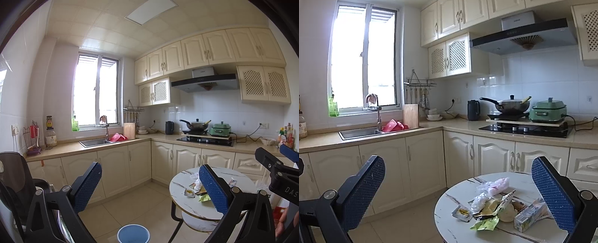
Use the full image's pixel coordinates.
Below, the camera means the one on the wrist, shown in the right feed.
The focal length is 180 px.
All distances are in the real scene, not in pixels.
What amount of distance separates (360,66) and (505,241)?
87.21 inches

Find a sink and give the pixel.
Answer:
(360,133)

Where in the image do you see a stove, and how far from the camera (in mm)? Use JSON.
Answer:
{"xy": [527, 129], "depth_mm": 1286}

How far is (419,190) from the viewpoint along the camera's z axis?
5.774 feet

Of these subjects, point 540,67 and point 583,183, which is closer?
point 583,183

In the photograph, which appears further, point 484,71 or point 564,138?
point 484,71

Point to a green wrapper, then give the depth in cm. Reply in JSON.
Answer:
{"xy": [485, 224], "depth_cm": 46.7}

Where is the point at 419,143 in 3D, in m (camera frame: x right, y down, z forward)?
(-0.281, 0.219, 1.709)

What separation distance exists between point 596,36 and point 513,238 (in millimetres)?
1329

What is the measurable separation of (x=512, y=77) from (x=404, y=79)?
134.4cm

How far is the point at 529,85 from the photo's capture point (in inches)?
66.08

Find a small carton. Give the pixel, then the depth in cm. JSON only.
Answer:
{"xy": [529, 214], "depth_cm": 43.9}

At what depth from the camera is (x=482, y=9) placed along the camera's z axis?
142.0 centimetres

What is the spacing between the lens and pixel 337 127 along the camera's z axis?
5.446 feet

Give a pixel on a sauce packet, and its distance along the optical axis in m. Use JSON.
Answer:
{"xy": [462, 213], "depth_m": 0.562}

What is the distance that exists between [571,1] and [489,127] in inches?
51.76

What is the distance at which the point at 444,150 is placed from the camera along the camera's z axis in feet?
6.27

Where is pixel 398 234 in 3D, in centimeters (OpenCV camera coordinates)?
(-44.7, 100.0, 128.2)

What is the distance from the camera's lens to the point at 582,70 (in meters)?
1.22

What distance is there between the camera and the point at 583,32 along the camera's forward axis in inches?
34.14

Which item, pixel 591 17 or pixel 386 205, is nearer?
pixel 591 17

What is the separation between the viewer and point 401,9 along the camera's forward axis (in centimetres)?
209.3
